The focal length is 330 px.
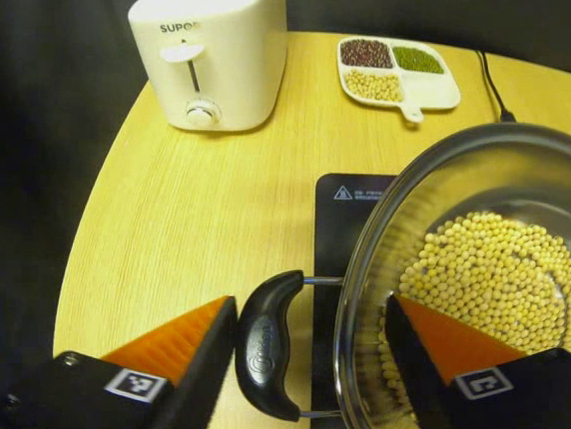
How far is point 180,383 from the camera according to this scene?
0.283 feet

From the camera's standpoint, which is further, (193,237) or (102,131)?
(102,131)

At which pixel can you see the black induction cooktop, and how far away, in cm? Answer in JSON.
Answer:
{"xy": [340, 224], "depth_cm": 22.8}

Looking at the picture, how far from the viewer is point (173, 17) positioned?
191 millimetres

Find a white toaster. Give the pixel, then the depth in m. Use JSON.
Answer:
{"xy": [214, 43], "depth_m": 0.214}

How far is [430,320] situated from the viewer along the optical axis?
0.118 m

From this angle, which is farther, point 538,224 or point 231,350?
point 538,224

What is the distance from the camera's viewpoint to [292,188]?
0.919ft

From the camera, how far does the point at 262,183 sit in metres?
0.285

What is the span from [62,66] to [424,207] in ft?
1.836

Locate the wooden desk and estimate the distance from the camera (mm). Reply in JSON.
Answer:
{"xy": [231, 193], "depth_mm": 282}

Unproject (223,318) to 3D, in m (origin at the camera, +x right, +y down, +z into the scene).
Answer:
(-0.028, 0.053, 0.134)

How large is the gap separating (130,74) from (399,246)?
0.524 m

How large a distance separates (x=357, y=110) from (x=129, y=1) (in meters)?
0.418

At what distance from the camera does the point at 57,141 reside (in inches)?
16.82

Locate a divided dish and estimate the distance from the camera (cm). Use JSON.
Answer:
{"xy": [397, 70], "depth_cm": 33.2}

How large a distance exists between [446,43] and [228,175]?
1.323ft

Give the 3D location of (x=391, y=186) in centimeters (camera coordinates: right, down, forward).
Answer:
(4.9, -1.4, 14.1)

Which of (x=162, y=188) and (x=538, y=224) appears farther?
(x=162, y=188)

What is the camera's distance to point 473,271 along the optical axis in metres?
0.180

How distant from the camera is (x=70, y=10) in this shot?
1.024 feet

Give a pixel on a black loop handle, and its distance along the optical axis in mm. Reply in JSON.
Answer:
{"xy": [268, 343], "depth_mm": 127}
